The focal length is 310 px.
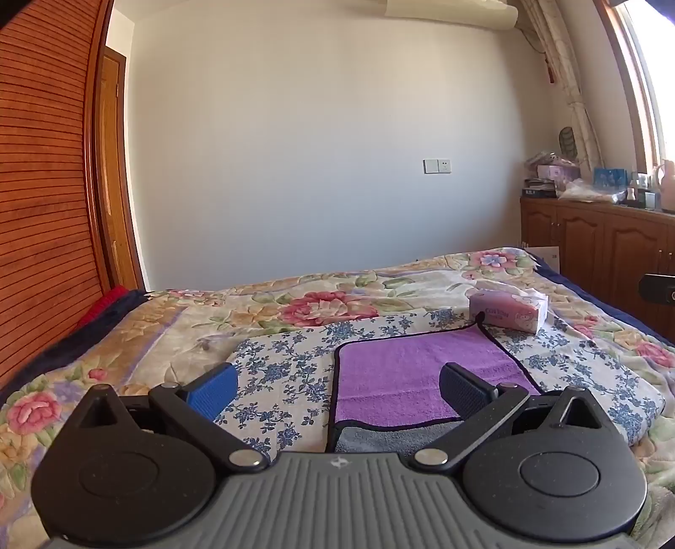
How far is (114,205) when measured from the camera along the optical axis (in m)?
1.433

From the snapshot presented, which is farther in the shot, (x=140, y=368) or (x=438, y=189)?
(x=438, y=189)

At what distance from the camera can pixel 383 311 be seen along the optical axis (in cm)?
77.3

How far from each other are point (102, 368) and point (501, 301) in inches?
31.85

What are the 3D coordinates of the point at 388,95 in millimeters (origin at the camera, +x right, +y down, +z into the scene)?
(273, -1120, 1517)

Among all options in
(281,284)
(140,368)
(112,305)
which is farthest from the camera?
(281,284)

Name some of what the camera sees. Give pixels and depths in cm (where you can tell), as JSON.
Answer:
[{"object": "blue-flowered cloth", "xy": [287, 372], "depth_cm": 49.5}, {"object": "floral bedspread", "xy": [295, 304], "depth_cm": 88.0}, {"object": "pink tissue box", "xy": [508, 311], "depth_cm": 52.9}, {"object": "purple towel", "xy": [414, 372], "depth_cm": 44.6}, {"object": "slatted wardrobe", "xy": [42, 190]}, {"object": "grey underside", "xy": [380, 439], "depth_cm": 30.8}]

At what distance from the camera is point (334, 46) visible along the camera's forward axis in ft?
4.623

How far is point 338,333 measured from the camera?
0.629 metres

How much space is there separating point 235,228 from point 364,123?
3.089ft

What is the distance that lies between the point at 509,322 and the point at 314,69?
1.676 metres

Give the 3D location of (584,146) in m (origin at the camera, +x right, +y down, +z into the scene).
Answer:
(1.352, -0.810, 1.207)

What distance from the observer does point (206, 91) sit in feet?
4.743

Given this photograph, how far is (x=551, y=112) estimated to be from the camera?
1.519 metres

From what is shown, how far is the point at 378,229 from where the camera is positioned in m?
1.745

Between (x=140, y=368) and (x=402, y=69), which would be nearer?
(x=140, y=368)

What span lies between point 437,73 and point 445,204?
0.824m

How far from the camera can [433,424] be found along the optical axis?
1.052 ft
